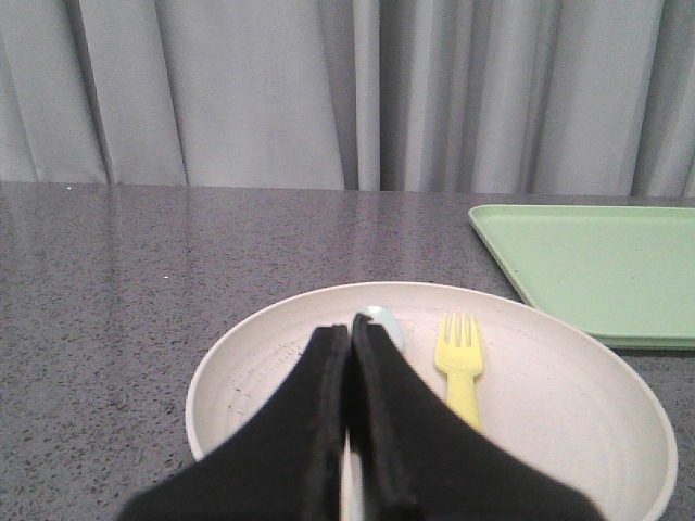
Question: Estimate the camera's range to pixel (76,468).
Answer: 8.7 inches

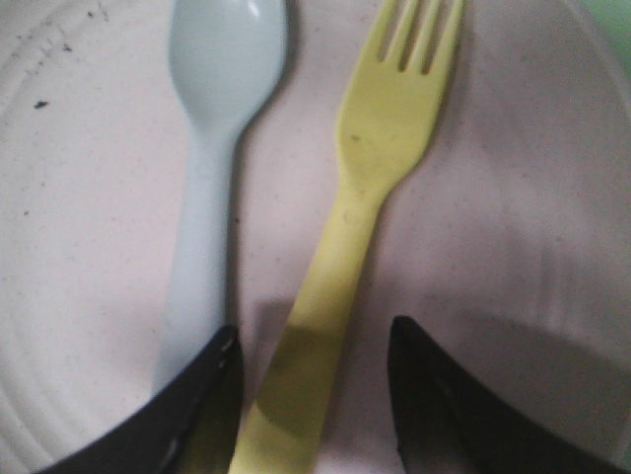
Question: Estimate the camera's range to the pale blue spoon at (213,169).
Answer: 4.9 inches

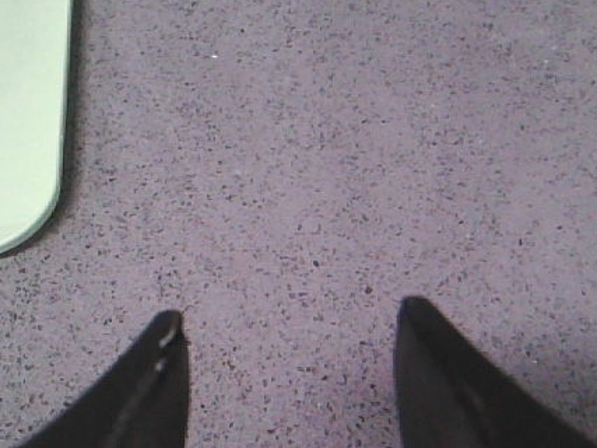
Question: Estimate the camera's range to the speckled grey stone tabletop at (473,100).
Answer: 14.2 inches

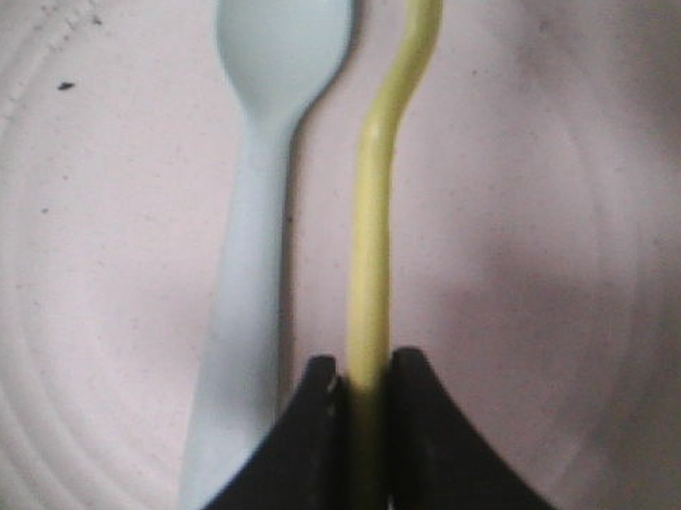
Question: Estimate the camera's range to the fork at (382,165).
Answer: 4.7 inches

